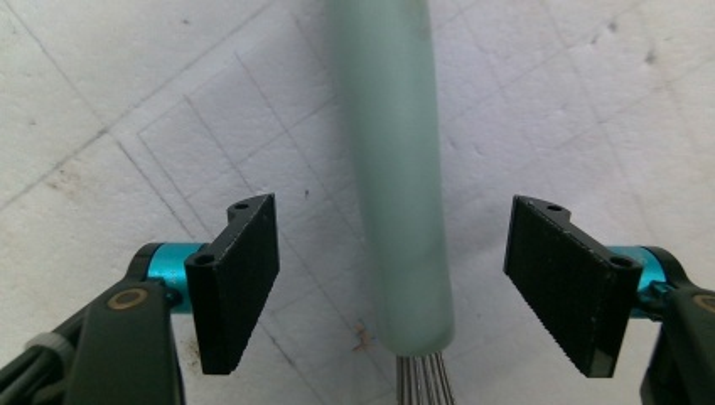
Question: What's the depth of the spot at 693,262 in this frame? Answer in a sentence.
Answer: The camera is 11.4 cm from the spot at 693,262.

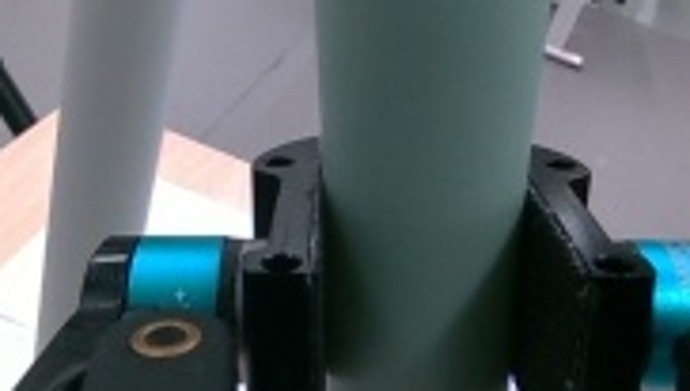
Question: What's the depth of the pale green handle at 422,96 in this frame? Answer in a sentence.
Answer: The camera is 8.2 cm from the pale green handle at 422,96.

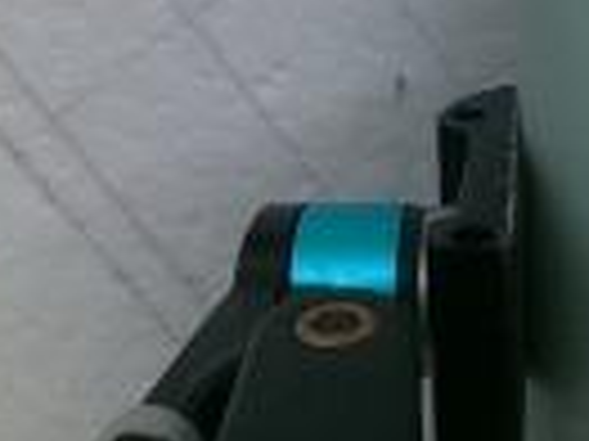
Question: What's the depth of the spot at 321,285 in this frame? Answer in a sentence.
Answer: The camera is 7.7 cm from the spot at 321,285.

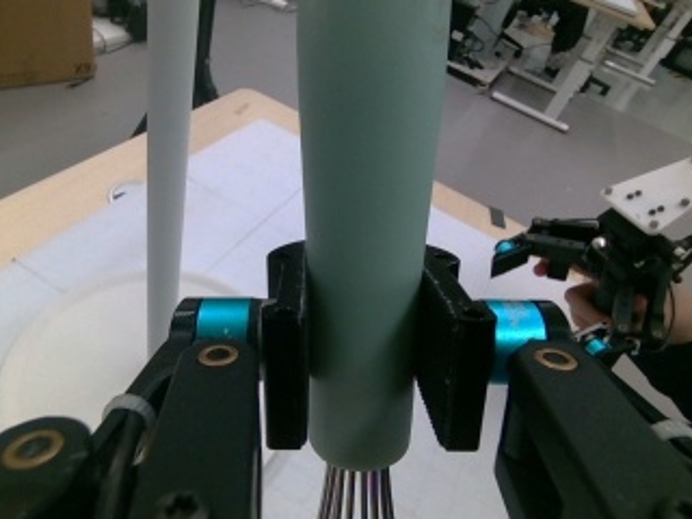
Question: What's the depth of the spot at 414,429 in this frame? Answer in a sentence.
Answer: The camera is 38.9 cm from the spot at 414,429.

